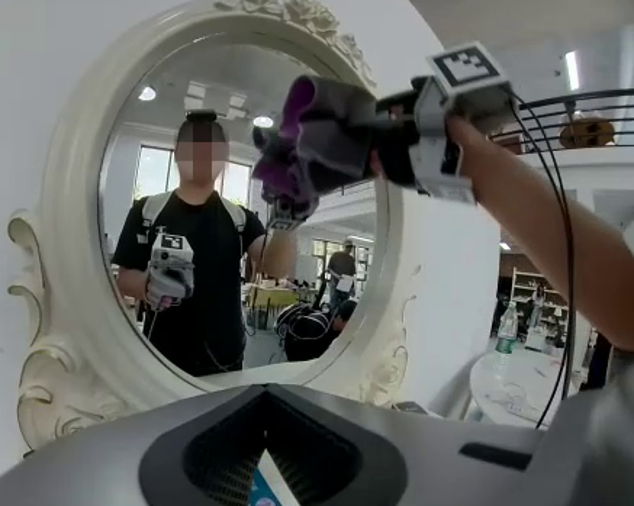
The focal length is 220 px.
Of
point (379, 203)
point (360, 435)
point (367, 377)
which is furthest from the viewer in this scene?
point (379, 203)

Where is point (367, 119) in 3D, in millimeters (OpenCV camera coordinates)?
(65, -160, 253)

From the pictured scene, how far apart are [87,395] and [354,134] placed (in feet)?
1.39

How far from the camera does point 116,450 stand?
0.03 metres

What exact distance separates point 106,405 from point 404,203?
527mm

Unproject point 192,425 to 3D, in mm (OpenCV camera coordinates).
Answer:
(-40, 59, 53)

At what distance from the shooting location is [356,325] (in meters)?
0.39

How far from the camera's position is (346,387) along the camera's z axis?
0.32 meters

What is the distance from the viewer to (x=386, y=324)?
1.258 feet

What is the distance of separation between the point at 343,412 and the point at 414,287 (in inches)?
16.35

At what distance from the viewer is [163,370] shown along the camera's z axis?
174mm

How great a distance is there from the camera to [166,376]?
0.564 ft

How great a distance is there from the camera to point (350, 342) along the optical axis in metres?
0.37

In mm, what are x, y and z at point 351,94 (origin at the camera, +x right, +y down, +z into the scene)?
(51, -199, 258)

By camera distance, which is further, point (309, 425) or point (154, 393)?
point (154, 393)

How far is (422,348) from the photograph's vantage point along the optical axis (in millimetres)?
512

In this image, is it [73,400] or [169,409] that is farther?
[73,400]

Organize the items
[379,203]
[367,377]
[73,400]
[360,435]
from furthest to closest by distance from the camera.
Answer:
1. [379,203]
2. [367,377]
3. [73,400]
4. [360,435]

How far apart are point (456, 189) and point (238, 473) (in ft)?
0.85

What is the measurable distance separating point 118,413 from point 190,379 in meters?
0.10

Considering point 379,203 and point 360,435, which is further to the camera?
point 379,203

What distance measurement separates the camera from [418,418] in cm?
6.7

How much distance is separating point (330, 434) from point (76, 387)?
0.24 metres
